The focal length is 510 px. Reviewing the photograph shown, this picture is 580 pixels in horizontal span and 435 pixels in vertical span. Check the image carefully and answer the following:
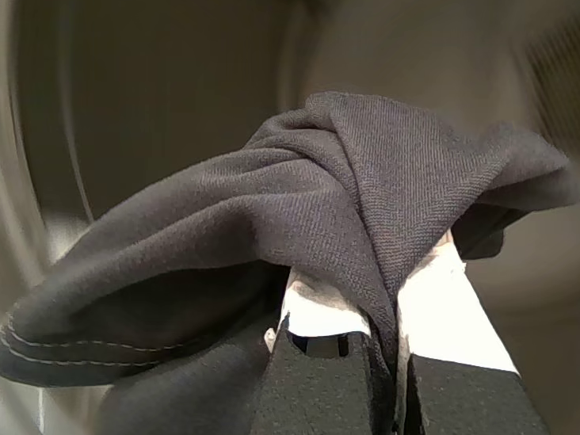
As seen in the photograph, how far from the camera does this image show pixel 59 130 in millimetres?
383

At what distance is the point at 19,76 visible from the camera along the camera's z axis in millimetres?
350

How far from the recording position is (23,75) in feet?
1.154

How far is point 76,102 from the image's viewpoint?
38.8 cm

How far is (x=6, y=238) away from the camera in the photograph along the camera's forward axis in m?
0.358

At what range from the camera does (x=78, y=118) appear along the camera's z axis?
392 mm

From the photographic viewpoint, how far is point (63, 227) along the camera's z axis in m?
0.365
